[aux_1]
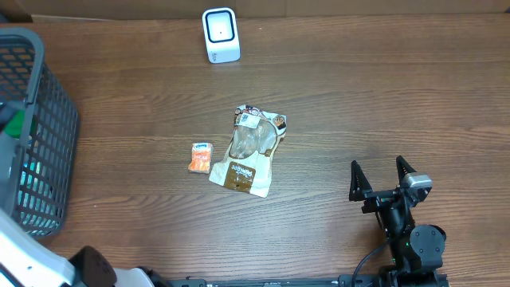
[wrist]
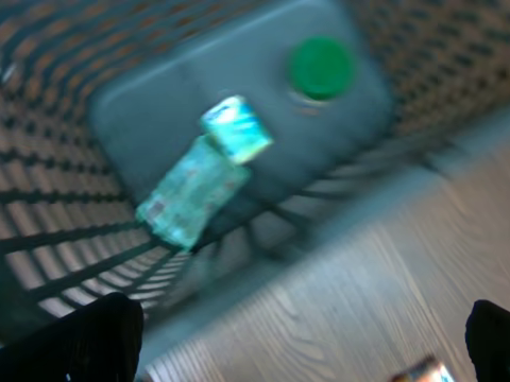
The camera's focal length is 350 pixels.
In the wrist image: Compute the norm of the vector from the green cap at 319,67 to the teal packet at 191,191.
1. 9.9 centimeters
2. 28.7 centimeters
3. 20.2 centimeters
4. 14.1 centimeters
3
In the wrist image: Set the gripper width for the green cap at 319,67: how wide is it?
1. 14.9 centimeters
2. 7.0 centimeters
2
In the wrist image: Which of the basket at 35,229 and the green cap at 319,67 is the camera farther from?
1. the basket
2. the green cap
2
